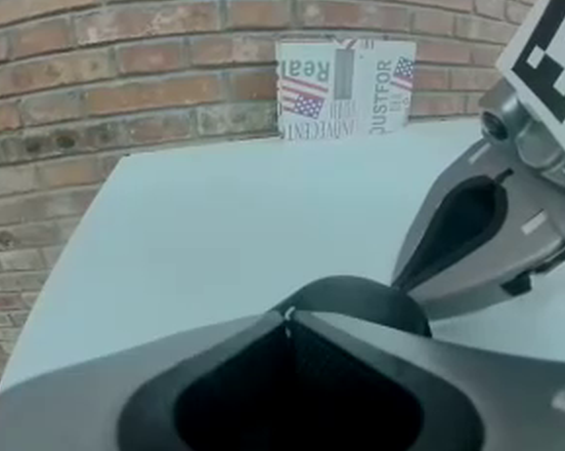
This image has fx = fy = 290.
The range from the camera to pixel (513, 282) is 4.7 inches.
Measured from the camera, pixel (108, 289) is 8.3 inches away.
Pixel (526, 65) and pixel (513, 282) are 4.0 inches apart.
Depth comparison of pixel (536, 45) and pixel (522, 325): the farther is pixel (522, 325).
